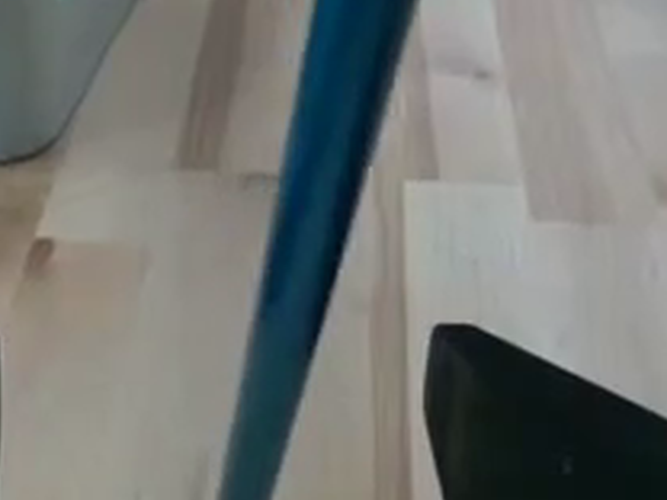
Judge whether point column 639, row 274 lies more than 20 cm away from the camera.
Yes

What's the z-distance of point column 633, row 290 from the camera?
36.3 cm

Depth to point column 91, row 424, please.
30.7 cm

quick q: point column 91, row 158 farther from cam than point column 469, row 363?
Yes

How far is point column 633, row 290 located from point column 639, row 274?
0.8 cm

